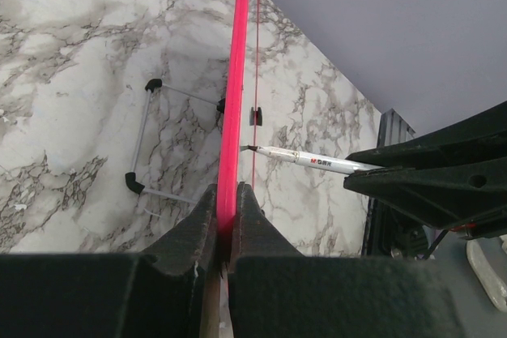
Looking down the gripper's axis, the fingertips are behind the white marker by 7 centimetres.
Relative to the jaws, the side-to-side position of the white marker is 5 centimetres right.
